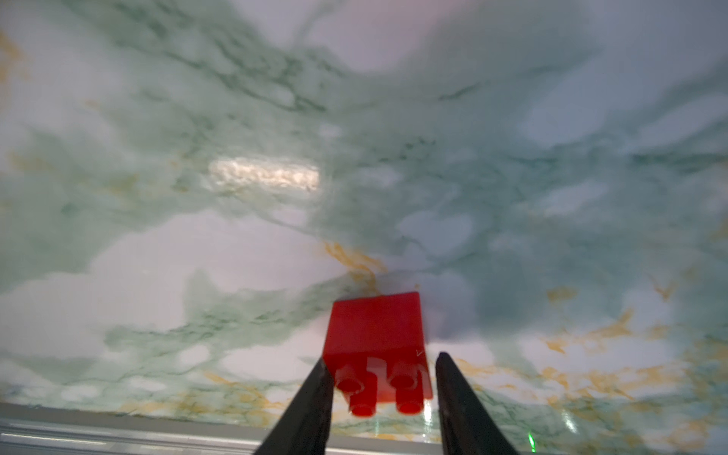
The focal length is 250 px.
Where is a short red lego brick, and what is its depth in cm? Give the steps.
Location: (375, 359)
Edges: (325, 363), (424, 351)
Span in the image = √((424 - 325)² + (363 - 351)²) = 100 px
Real span ≈ 3.0 cm
Distance from the camera = focal length · real span / span in the image = 250 · 3.0 / 100 = 7.5 cm
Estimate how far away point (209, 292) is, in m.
0.09
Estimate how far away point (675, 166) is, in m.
0.06
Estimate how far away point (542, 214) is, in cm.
7.2
